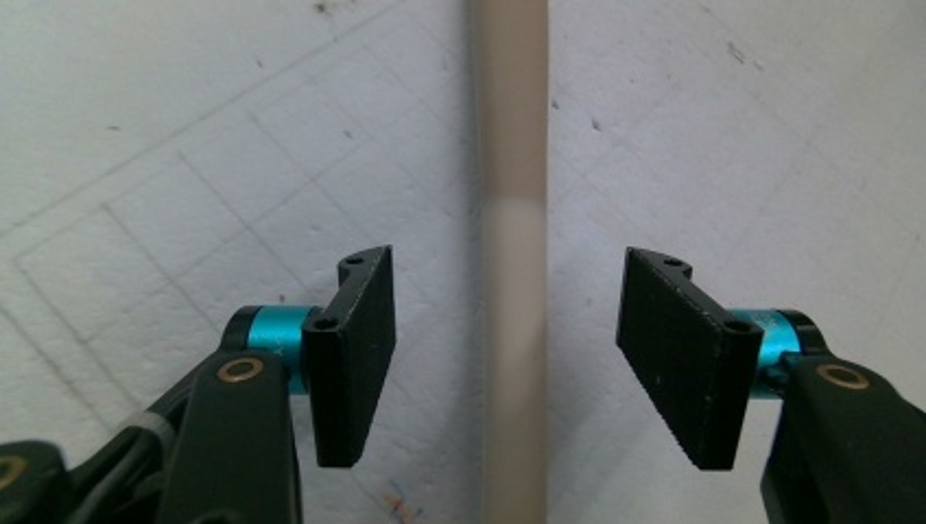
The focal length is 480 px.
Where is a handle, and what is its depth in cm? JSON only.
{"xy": [514, 164], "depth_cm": 12.3}
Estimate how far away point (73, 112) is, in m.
0.114
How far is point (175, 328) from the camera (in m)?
0.103
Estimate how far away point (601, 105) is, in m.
0.152
